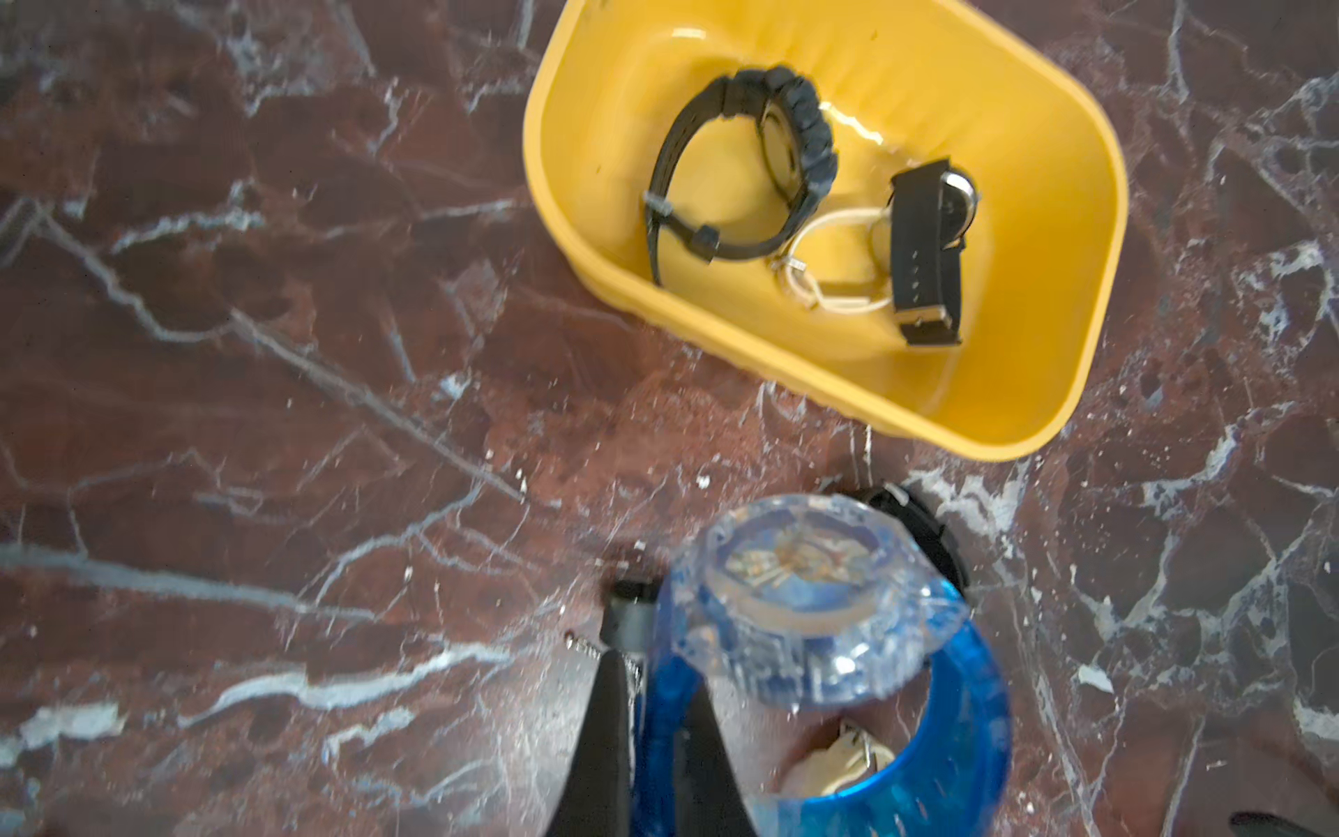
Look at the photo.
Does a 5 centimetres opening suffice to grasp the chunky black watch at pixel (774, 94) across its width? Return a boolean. False
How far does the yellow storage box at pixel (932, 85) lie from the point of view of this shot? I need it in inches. 8.7 inches from the camera.
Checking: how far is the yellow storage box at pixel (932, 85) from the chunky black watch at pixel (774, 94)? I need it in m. Close to 0.086 metres.
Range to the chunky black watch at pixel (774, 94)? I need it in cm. The depth is 19.8 centimetres.
